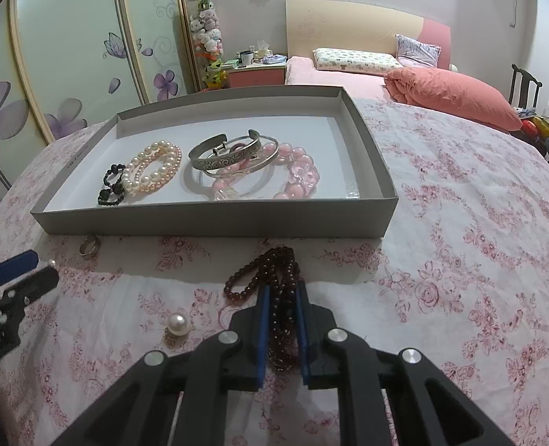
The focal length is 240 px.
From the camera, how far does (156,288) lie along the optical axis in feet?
0.44

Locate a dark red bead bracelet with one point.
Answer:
[278, 274]

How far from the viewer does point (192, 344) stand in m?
0.11

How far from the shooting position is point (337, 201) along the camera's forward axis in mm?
124

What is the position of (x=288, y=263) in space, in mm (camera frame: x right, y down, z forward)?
(8, 23, 136)

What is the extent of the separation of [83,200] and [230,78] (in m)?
1.87

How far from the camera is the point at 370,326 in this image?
111 millimetres

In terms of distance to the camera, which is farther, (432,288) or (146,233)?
(146,233)

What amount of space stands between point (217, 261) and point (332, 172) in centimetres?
11.6

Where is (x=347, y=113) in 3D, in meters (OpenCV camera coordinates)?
(0.079, -0.120, 0.236)

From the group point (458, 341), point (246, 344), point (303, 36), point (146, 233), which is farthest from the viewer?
point (303, 36)

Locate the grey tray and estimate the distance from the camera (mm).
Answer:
(212, 223), 143 mm

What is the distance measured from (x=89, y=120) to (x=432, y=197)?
1.38 m

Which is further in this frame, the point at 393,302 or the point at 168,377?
the point at 393,302

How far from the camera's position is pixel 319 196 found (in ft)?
0.57

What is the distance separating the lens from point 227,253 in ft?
0.49

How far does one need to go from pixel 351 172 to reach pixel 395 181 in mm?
39

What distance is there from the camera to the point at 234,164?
0.19m

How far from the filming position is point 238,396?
9.3 centimetres
